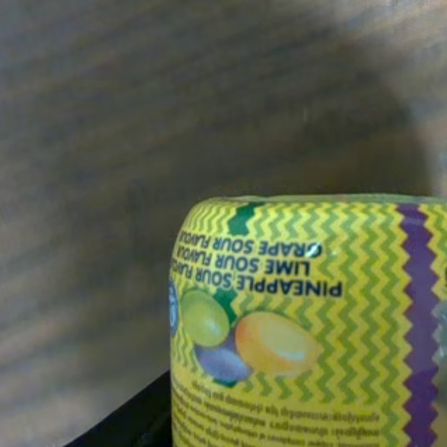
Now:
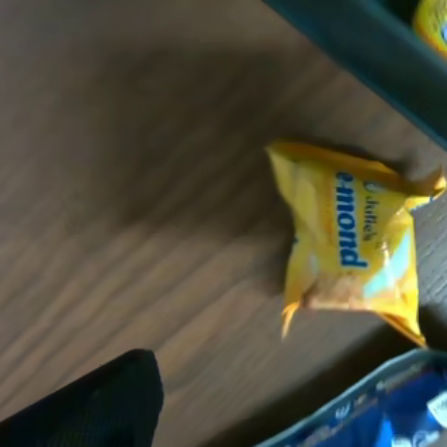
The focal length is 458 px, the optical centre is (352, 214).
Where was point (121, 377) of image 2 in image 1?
on the gripper
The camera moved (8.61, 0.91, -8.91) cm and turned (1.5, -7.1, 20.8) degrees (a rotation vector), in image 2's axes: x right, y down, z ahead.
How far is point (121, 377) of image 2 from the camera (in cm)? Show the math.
Same point in image 1: it moves with the camera, so can't triangulate
Estimated depth ≈ 8.1 cm
